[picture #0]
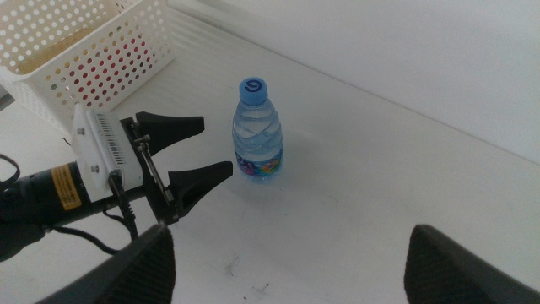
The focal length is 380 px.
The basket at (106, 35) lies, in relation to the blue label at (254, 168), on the left side of it in the image.
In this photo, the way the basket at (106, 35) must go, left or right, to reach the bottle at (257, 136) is right.
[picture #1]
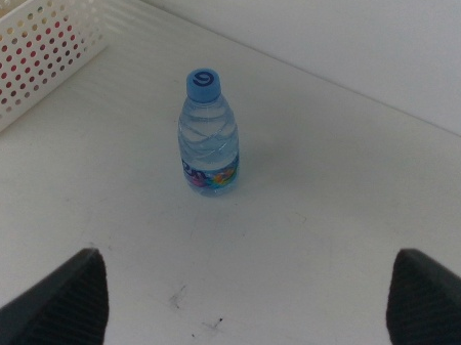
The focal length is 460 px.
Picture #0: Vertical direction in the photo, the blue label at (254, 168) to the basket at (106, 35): up.
